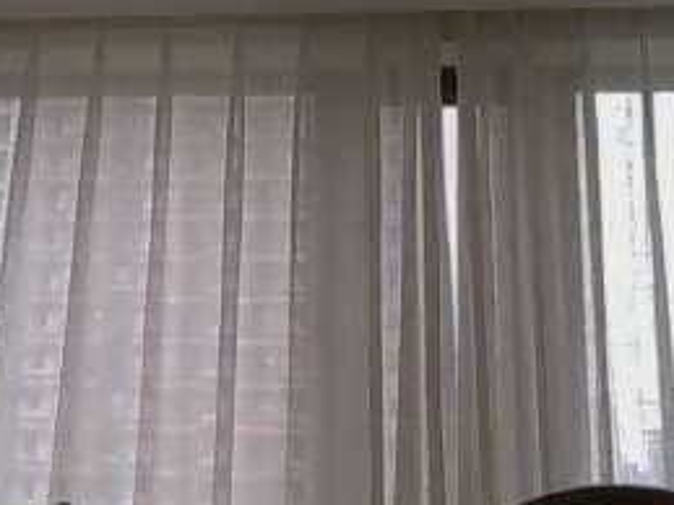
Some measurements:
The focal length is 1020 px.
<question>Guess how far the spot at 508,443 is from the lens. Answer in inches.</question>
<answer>It's 98.5 in away.</answer>
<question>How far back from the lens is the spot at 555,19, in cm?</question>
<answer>282.8 cm from the camera.</answer>
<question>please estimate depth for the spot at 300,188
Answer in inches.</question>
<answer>About 105.6 in.</answer>
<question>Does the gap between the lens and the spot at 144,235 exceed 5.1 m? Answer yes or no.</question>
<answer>no</answer>
